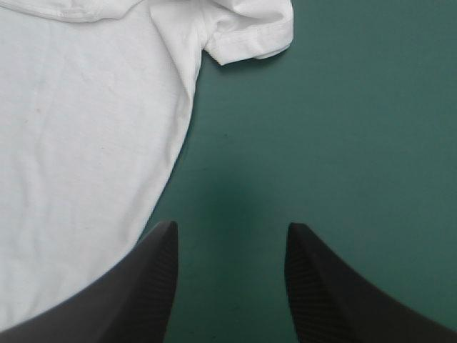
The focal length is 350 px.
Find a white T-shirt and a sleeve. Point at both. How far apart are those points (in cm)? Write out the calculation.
White T-shirt: at (98, 74), depth ~ 32.0 cm
Sleeve: at (243, 28), depth ~ 30.9 cm
Offset in the image plane ~ 13.6 cm
Depth offset = 32.0 - 30.9 = 1.1 cm
Distance = sqrt(offset in the image plane**2 + depth offset**2) = sqrt(13.6**2 + 1.1**2) = 13.6 cm
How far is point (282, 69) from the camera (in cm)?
32.8
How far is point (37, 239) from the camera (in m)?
0.314
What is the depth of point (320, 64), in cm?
32.9
